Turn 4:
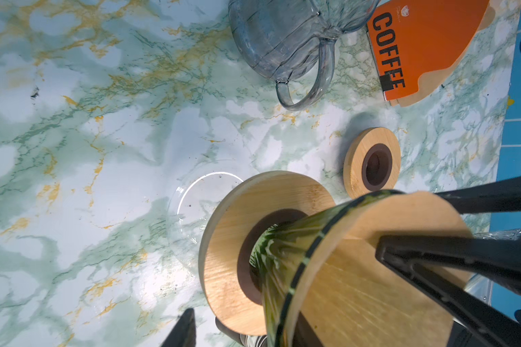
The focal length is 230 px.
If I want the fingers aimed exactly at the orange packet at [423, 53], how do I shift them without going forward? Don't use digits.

twenty-one centimetres right, then ten centimetres up

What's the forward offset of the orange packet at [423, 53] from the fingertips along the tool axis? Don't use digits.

twenty-three centimetres

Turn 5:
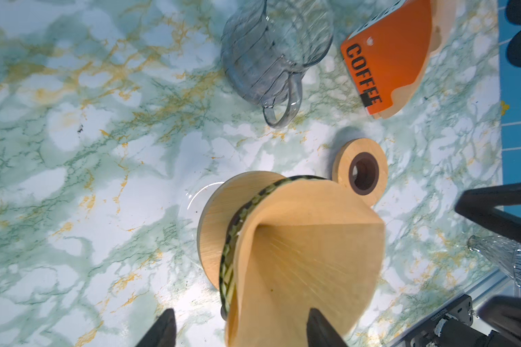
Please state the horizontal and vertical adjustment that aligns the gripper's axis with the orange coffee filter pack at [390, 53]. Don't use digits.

nineteen centimetres right, then ten centimetres up

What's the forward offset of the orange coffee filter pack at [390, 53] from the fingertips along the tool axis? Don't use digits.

twenty-seven centimetres

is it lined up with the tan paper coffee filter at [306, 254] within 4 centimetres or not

no

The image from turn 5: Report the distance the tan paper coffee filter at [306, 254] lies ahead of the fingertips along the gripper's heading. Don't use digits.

six centimetres

